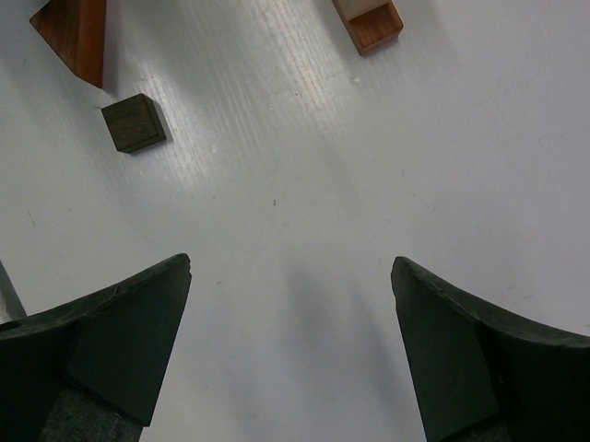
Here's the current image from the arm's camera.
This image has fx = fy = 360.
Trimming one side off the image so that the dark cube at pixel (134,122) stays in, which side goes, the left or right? right
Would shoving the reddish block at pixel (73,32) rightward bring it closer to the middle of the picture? yes
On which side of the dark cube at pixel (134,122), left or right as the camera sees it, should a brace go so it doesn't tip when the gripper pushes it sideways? left
